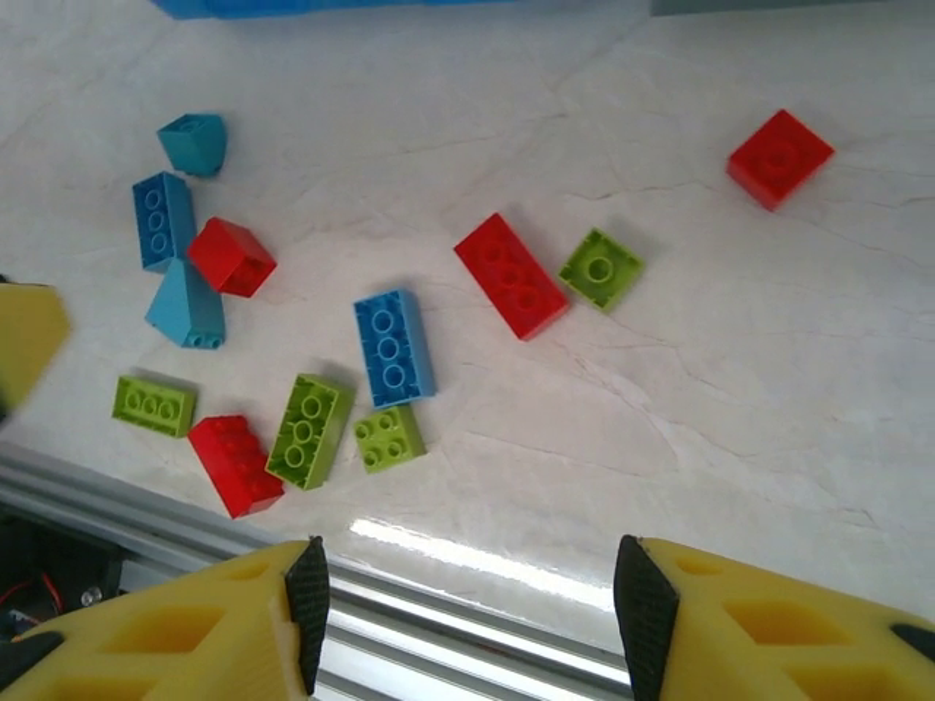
[request] When the wrist drifts left in the image from above the square green brick at (x=602, y=267), is it going toward or away from the small red brick at (x=779, y=158)?
[reply] away from
[request] Looking from the bottom of the picture upward, is the long blue brick at (x=392, y=345) seen later than the small red brick at (x=779, y=158)?
[reply] no
[request] Suppose a coordinate system puts the small red brick at (x=779, y=158) at a higher x than the square green brick at (x=602, y=267). Toward which image side, right or left, does x increase?
[reply] right
[request] Taking image rows numbered from the top, is the row of the small red brick at (x=779, y=158) minus the row of the long red brick at (x=510, y=276) positive or negative?
[reply] negative
